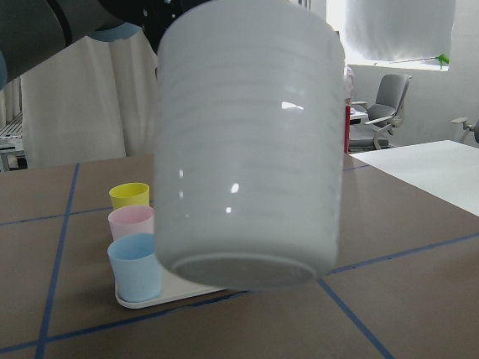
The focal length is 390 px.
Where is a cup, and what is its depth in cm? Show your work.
Pixel: (135, 266)
Opposite edges: (128, 234), (143, 301)
Size in pixels = sqrt((143 - 128)**2 + (301 - 234)**2) = 69 px
Actual size ~ 9.9 cm
Distance = focal length * actual size / size in pixels = 390 * 9.9 / 69 = 56.0 cm
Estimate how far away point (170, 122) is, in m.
0.144
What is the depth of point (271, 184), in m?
0.126
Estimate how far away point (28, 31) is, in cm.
31.7
